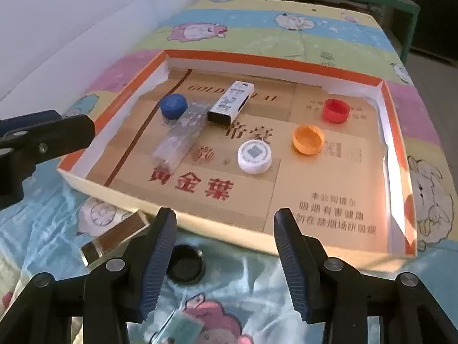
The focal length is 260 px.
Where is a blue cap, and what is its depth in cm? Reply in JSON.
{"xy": [174, 104], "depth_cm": 27.0}
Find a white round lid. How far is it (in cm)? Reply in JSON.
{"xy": [253, 155], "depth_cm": 22.0}
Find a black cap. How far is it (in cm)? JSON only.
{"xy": [186, 266], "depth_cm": 16.8}
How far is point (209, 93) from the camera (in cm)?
31.3
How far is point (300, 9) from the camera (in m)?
0.558
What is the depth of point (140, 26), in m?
0.474
